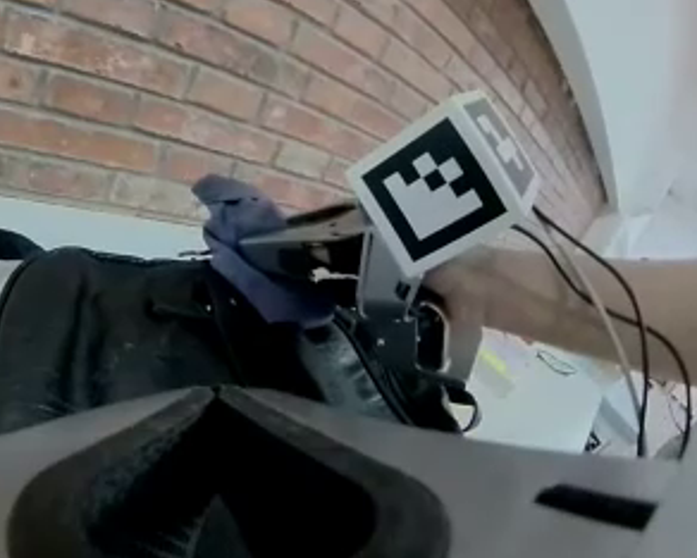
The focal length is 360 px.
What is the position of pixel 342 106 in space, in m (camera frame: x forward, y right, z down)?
(0.584, 0.003, -0.292)

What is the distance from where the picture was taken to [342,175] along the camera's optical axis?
69.0 cm

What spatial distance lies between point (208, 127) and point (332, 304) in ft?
1.132

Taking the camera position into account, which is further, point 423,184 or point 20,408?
point 423,184

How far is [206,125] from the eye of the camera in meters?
0.446

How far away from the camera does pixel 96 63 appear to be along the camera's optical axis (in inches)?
11.66

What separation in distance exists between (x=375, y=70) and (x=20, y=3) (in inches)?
21.67

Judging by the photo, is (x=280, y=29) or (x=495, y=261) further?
(x=280, y=29)

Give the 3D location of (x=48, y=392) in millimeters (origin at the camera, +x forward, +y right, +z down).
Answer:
(120, -125, 57)

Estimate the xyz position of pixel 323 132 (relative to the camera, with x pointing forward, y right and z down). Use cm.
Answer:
(59.2, -3.3, -24.9)

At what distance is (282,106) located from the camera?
508 mm

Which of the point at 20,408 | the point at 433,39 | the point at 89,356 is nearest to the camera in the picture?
the point at 20,408

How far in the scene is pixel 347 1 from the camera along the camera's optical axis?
1.522ft

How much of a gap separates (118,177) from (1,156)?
0.533 feet

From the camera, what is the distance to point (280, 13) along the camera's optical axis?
1.347 feet

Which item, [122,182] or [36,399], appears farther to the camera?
[122,182]

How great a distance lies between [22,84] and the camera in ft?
0.821

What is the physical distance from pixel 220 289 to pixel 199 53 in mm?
339

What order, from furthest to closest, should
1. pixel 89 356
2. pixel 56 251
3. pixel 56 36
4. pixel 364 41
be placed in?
pixel 364 41 > pixel 56 36 > pixel 56 251 > pixel 89 356

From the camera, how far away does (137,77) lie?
34.0 cm

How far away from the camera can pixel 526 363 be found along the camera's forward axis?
2.591 ft

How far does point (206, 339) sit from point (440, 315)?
14.0 centimetres

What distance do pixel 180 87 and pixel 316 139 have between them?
0.262 meters
